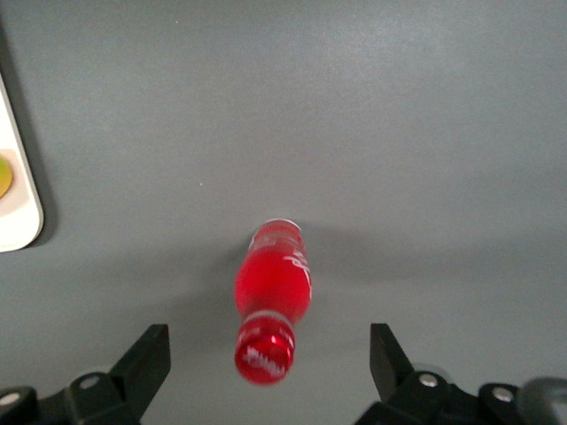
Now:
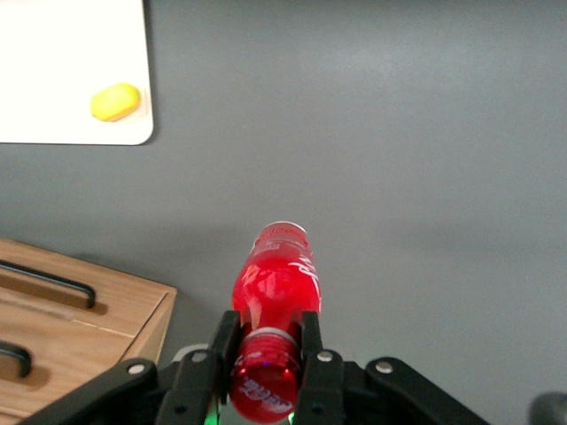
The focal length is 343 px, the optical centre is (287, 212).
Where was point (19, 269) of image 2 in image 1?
out of view
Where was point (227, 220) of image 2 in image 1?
[201, 349]
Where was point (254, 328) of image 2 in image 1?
moved
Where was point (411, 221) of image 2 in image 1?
[528, 298]
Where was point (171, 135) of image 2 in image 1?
[78, 222]
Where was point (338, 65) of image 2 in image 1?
[349, 47]
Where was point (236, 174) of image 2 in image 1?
[204, 270]
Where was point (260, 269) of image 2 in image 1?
moved
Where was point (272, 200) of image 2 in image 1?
hidden
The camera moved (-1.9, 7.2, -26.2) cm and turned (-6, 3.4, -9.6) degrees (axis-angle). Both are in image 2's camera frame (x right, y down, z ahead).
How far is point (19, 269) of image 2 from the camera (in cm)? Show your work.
In image 1: out of view, so can't triangulate
Estimated depth ≈ 51.3 cm
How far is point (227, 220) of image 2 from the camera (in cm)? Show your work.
In image 1: (201, 349)
Lens distortion: small
Corrected for the turn = (201, 349) rotated by (6, -3.4, 9.6) degrees = (164, 294)
Parallax in y = 294 − 220 = 74 px
Pixels from centre = 294 − 212 = 82 px
Depth = (focal length × move down − pixels from centre × move ahead) ÷ parallax = (343 × 7.2 − 82 × (-26.2)) ÷ 74 = (2469.6 − (-2148.4)) ÷ 74 = 4618 ÷ 74 = 62.4 cm
